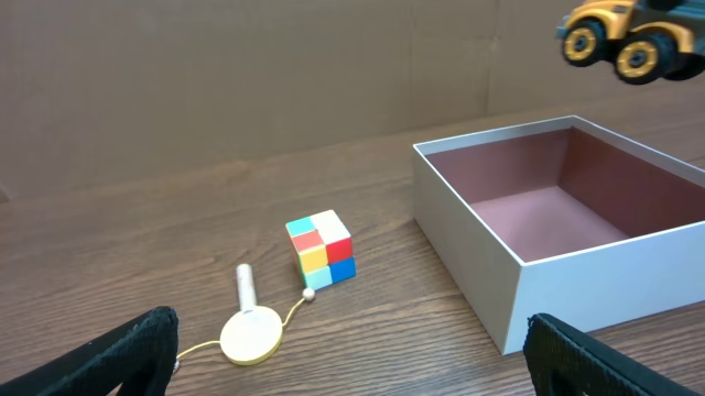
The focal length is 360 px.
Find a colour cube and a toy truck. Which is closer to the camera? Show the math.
Colour cube: at (320, 235), depth ≈ 32.4 cm
Toy truck: at (642, 34), depth ≈ 22.9 cm
Compare the depths: 22.9 < 32.4
Answer: toy truck
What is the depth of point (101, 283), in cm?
37.4
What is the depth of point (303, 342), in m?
0.290
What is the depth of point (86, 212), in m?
0.504
